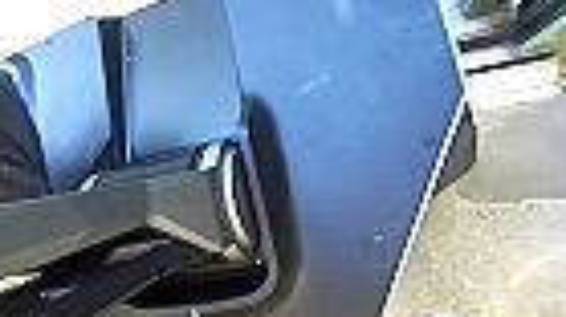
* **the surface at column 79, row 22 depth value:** 55.3 cm
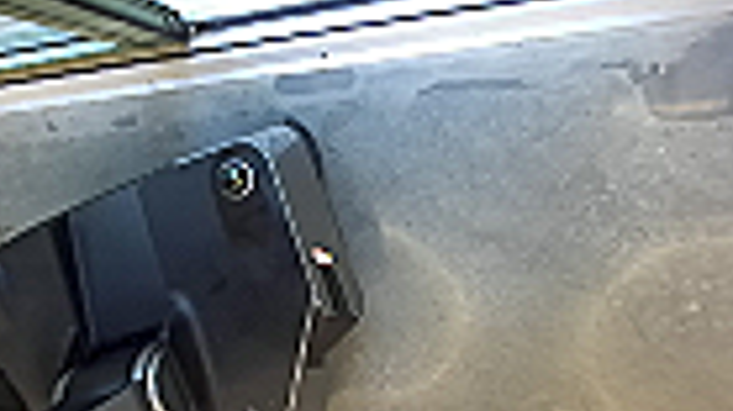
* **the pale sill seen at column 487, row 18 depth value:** 76.5 cm
